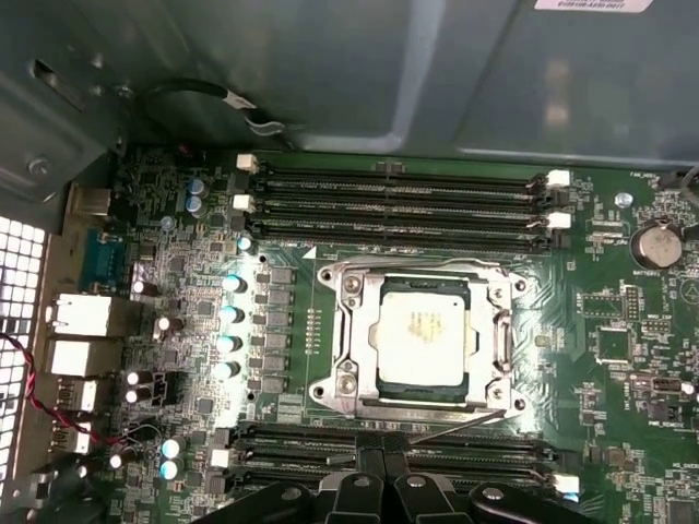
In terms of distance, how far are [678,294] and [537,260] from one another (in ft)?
0.230

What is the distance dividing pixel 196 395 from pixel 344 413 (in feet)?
0.234

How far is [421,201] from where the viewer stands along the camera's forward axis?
0.214 meters

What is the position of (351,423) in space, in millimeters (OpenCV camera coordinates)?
(1, 72, 201)

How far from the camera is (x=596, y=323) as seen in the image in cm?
20.7

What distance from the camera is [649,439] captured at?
19.8 centimetres

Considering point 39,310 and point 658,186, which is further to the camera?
point 658,186

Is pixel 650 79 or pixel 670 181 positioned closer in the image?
pixel 650 79

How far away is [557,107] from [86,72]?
0.178m

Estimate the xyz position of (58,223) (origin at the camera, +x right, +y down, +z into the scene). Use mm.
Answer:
(-127, -20, 187)

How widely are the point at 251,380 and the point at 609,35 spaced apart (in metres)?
0.191

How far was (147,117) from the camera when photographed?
0.588 feet

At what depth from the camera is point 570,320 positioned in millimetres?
207

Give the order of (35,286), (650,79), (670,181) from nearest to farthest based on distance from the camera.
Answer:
(650,79) → (35,286) → (670,181)

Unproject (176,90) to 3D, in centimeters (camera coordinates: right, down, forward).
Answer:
(-6.6, -6.8, 16.4)

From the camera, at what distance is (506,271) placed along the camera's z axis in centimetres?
20.8

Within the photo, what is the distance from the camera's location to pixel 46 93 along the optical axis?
13.9cm

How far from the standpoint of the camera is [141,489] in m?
0.199

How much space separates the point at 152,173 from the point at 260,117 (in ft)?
0.226

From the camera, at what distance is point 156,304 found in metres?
0.212

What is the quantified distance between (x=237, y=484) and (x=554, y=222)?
18.3cm

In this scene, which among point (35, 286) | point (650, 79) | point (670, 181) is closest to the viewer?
point (650, 79)

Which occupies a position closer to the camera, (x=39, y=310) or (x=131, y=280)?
(x=39, y=310)
